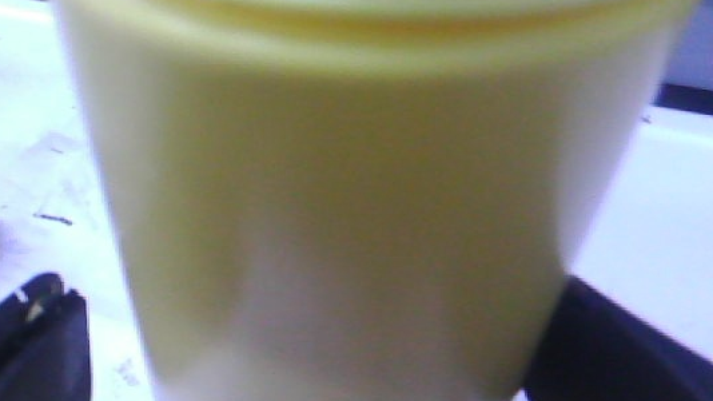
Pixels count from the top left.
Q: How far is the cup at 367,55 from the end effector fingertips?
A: roughly 0.055 metres
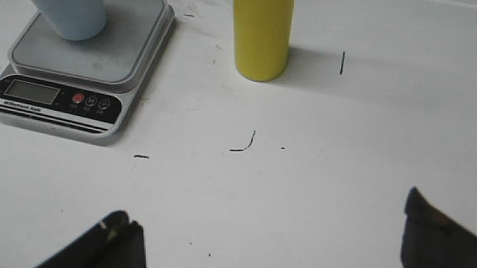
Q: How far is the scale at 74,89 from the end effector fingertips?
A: roughly 0.390 metres
